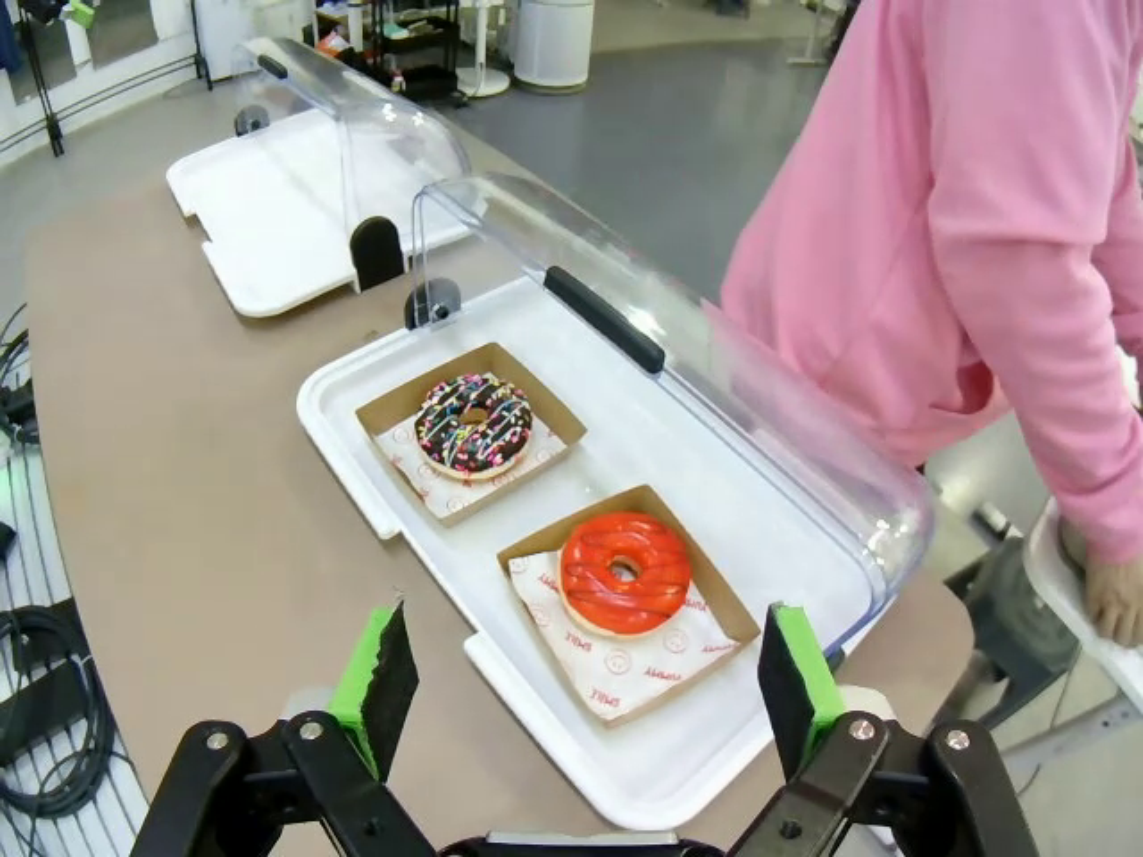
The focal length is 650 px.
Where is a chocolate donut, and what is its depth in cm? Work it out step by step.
Pixel: (474, 420)
Endpoints: (415, 425), (531, 425)
Size in pixels = 531 - 415 = 116 px
Actual size ≈ 9.2 cm
Depth = focal length · actual size / size in pixels = 650 · 9.2 / 116 = 51.6 cm
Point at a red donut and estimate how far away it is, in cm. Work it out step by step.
Pixel: (625, 566)
Endpoints: (561, 574), (690, 574)
Size in pixels = 690 - 561 = 129 px
Actual size ≈ 8.9 cm
Depth = focal length · actual size / size in pixels = 650 · 8.9 / 129 = 44.8 cm
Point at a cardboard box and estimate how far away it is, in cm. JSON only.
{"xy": [399, 402], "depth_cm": 52.4}
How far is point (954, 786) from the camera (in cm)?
7.5
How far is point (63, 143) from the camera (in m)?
2.476
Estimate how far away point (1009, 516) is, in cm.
168.2
